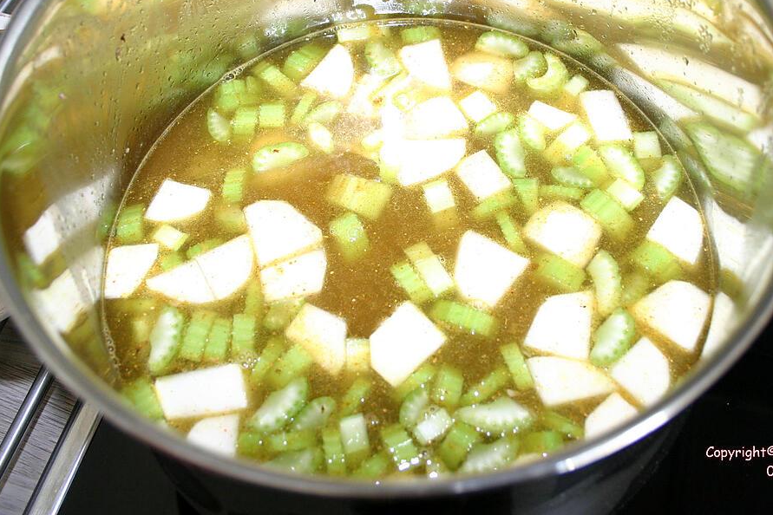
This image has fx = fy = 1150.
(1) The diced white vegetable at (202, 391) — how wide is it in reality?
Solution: A grasp on the diced white vegetable at (202, 391) requires a jaw opening of about 15 millimetres.
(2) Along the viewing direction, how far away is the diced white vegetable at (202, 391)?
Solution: Measured from the camera, the diced white vegetable at (202, 391) is 382 millimetres away.
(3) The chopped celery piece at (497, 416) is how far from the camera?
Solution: From where the picture was taken, the chopped celery piece at (497, 416) is about 372 millimetres away.
